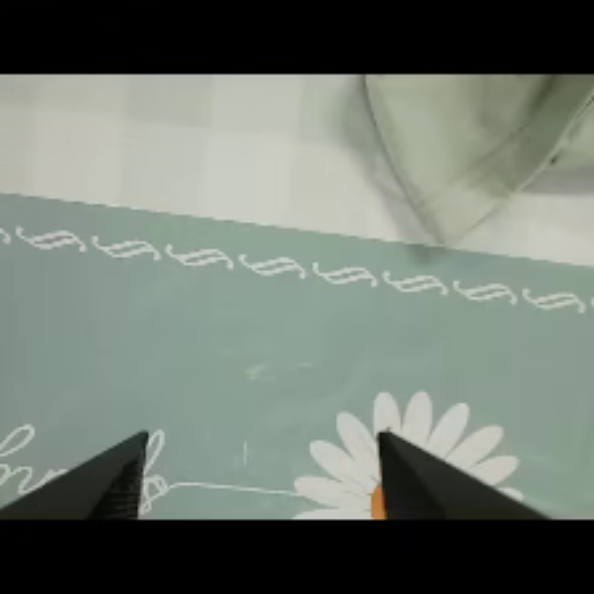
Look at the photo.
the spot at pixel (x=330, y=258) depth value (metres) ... 0.30
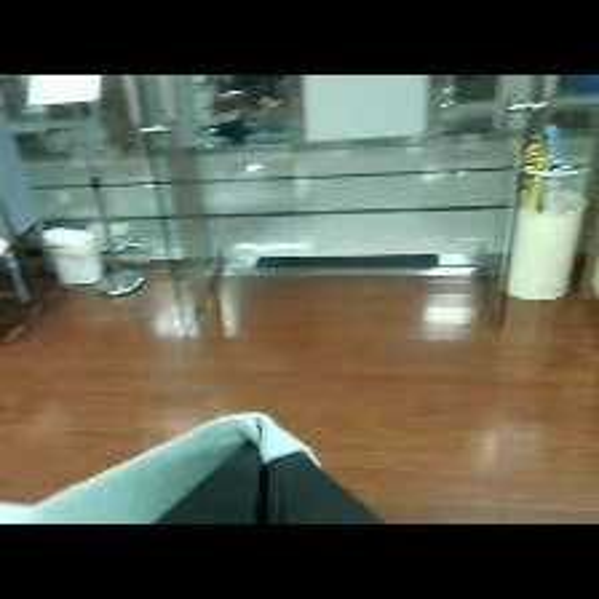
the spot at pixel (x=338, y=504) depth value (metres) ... 0.14
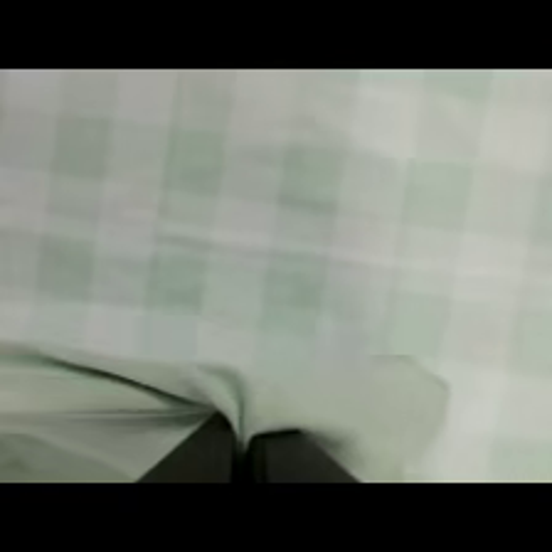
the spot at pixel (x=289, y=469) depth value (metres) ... 0.14
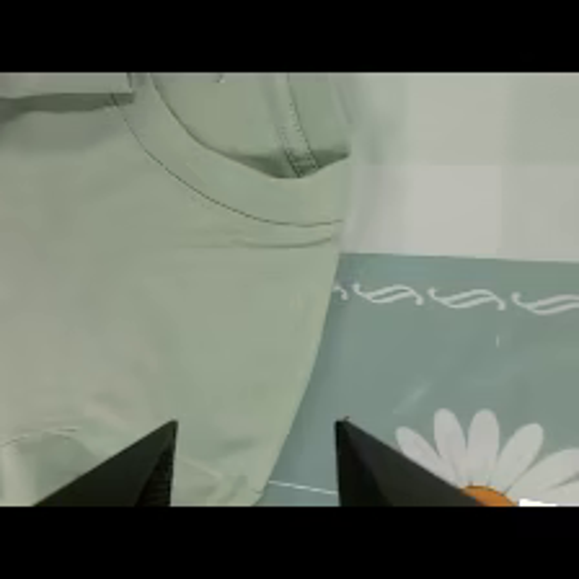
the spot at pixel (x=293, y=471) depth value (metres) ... 0.34
